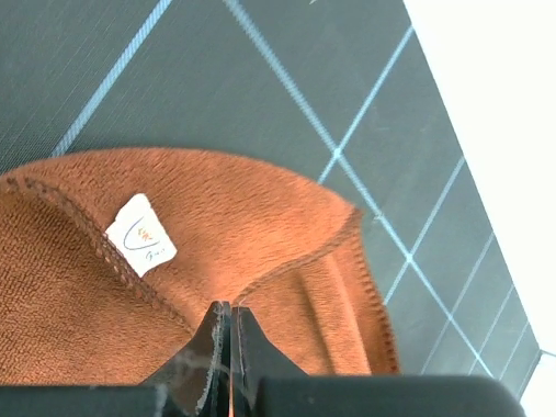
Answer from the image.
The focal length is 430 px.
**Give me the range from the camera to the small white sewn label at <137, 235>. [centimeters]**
14.0 centimeters

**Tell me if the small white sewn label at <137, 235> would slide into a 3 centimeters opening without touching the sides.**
yep

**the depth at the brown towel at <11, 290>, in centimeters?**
12.6 centimeters

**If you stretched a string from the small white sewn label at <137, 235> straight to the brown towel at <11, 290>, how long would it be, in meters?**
0.041 meters

